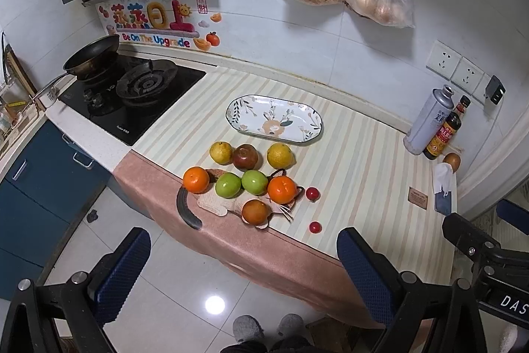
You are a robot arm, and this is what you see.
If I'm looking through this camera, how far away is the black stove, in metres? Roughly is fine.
0.73

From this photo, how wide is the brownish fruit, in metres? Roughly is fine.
0.06

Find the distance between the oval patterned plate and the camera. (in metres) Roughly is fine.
0.66

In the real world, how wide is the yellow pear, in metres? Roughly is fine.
0.06

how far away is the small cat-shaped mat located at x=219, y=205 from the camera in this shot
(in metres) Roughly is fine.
0.52

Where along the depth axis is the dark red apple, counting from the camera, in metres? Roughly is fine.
0.54

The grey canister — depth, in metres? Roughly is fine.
0.48

